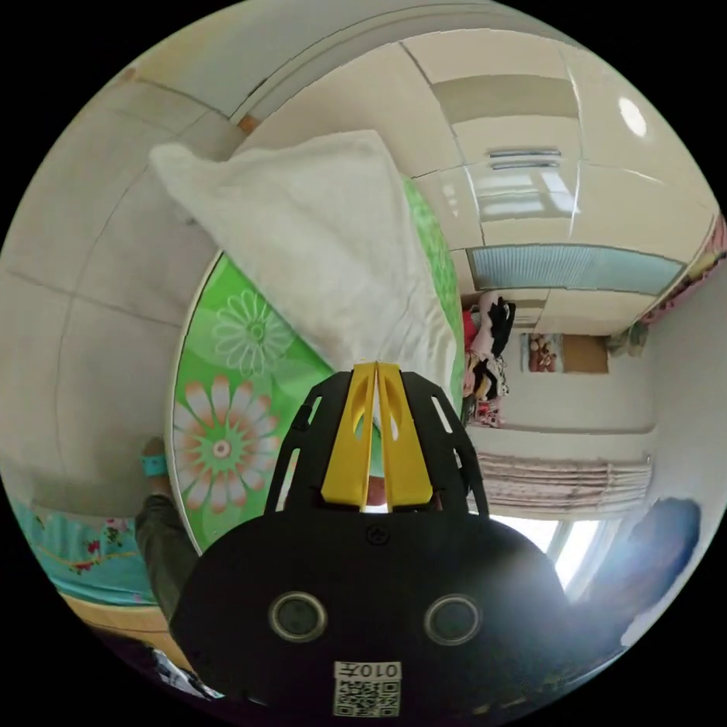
1. Find the depth of pixel x=524, y=323.
~5.6 ft
2. Which would the camera see as farther away: pixel x=532, y=418 or pixel x=511, y=291?
pixel x=532, y=418
3. Please determine whether pixel x=494, y=481 is closer to the camera than pixel x=488, y=440. Yes or no?
yes
4. Which is farther away in this picture, pixel x=561, y=382 or pixel x=505, y=224?
pixel x=561, y=382
5. What is the distance between pixel x=511, y=291 and pixel x=488, y=440, measured point to point?
~5.5 ft
